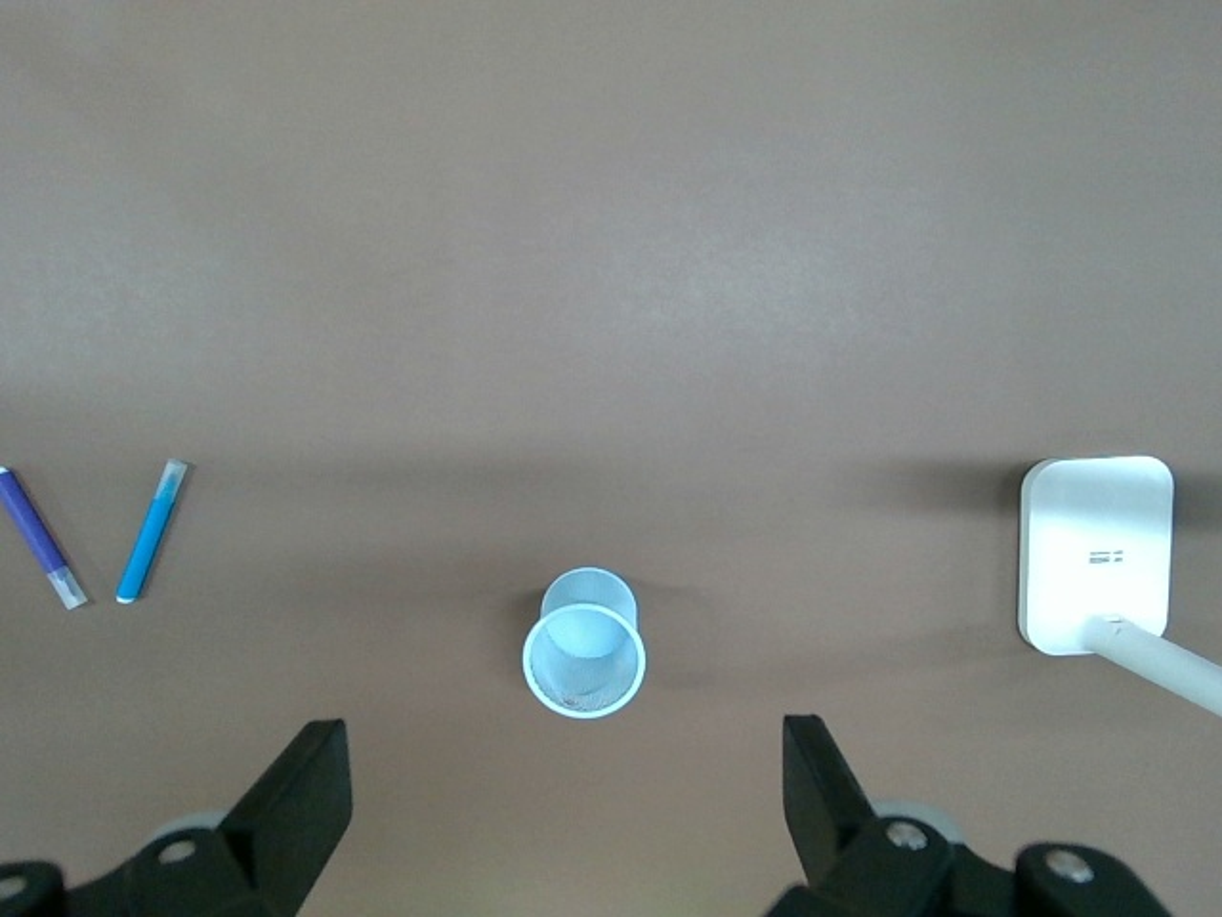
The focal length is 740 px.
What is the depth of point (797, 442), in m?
0.617
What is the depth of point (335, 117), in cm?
58.3
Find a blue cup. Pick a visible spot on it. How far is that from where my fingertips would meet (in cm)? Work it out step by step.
Where the fingertips would meet: at (566, 730), depth ≈ 16.4 cm
Blue cup: at (585, 663), depth ≈ 60.5 cm
Forward = object depth - fingertip depth = 60.5 - 16.4 = 44.1 cm
Right of the fingertips ≈ -1.4 cm
Down from the fingertips ≈ 10.6 cm
Distance = √(forward² + right² + down²) = √(44.1² + (-1.4)² + 10.6²) = 45.4 cm
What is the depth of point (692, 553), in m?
0.631
